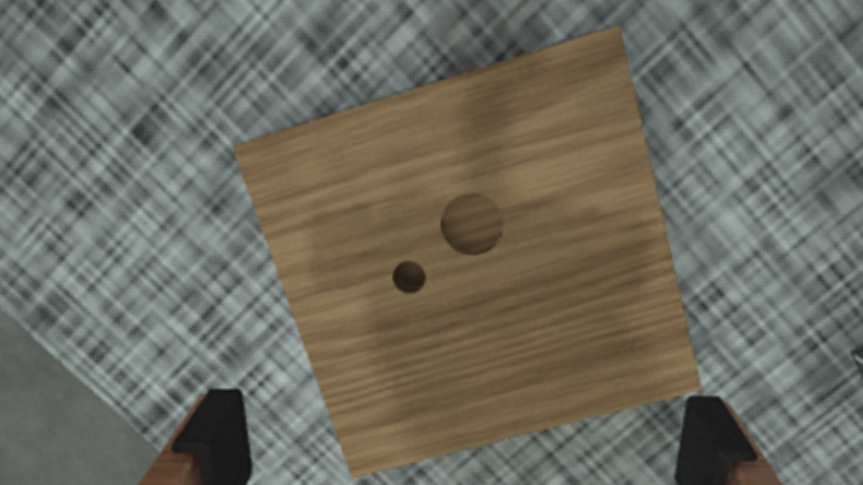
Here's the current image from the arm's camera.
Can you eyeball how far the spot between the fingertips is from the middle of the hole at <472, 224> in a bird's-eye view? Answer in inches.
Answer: 0.5
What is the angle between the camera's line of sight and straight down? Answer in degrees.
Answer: 10
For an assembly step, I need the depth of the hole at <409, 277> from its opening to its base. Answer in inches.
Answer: 0.8
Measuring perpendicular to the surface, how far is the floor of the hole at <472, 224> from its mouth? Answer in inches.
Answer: 0.5
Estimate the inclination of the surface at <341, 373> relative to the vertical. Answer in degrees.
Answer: 90
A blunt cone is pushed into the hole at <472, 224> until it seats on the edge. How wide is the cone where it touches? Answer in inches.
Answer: 1.2
